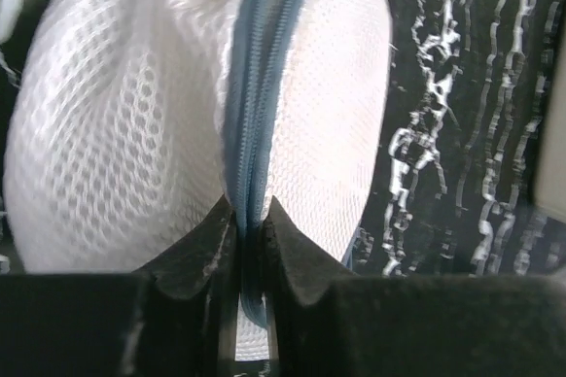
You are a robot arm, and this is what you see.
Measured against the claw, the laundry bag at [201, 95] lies left.
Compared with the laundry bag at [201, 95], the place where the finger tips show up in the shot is lower.
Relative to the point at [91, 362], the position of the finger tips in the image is higher.
